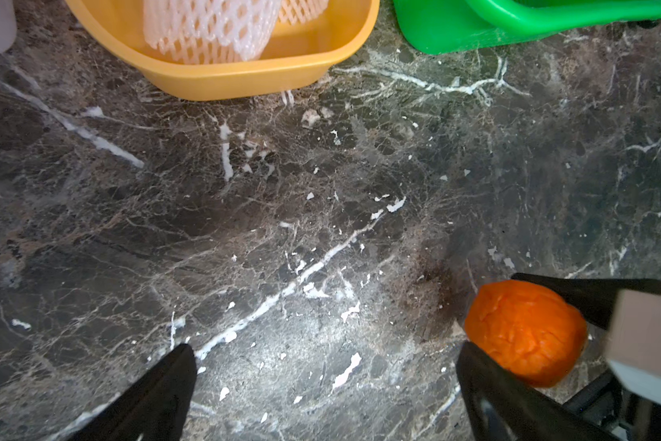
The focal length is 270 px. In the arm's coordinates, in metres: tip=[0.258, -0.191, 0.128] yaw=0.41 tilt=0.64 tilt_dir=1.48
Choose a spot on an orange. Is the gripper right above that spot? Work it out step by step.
Orange: at (521, 324)
Where the gripper would land: (272, 288)
Offset right in the image ≈ 0.149 m
Offset up in the image ≈ -0.018 m
Image right, in the arm's axes = (cos(yaw), sin(yaw)) = (cos(0.41), sin(0.41)) = (0.917, 0.399)
Image up, in the arm's axes = (-sin(yaw), cos(yaw)) = (-0.399, 0.917)
Move = offset right × image right + offset up × image up = 0.149 × (0.917, 0.399) + (-0.018) × (-0.399, 0.917) = (0.144, 0.043) m
New position = tip + move = (0.258, -0.191) + (0.144, 0.043) = (0.402, -0.148) m
Distance to move = √(0.144² + 0.043²) = 0.150 m
Lined up (within 0.02 m)? 0.150 ≥ 0.02, so no
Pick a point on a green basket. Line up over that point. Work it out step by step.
Green basket: at (435, 6)
Where the gripper would land: (272, 288)
Offset right in the image ≈ 0.106 m
Offset up in the image ≈ 0.191 m
Image right, in the arm's axes = (cos(yaw), sin(yaw)) = (cos(0.41), sin(0.41)) = (0.917, 0.399)
Image up, in the arm's axes = (-sin(yaw), cos(yaw)) = (-0.399, 0.917)
Move = offset right × image right + offset up × image up = 0.106 × (0.917, 0.399) + 0.191 × (-0.399, 0.917) = (0.021, 0.217) m
New position = tip + move = (0.258, -0.191) + (0.021, 0.217) = (0.279, 0.026) m
Distance to move = √(0.021² + 0.217²) = 0.218 m
Lined up to begin with (within 0.02 m)? 0.218 ≥ 0.02, so no
